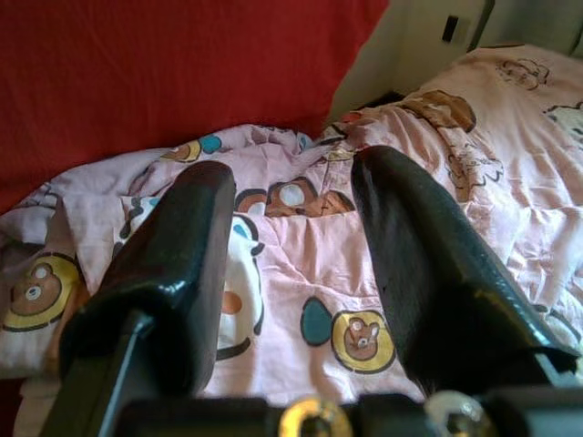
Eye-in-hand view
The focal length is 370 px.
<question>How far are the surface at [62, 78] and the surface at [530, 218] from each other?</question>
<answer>Roughly 62.4 centimeters.</answer>
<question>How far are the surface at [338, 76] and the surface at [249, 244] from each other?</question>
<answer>Roughly 40.7 centimeters.</answer>
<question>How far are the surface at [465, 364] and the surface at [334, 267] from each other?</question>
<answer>Roughly 36.6 centimeters.</answer>
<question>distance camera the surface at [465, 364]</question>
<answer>Roughly 7.2 centimeters.</answer>
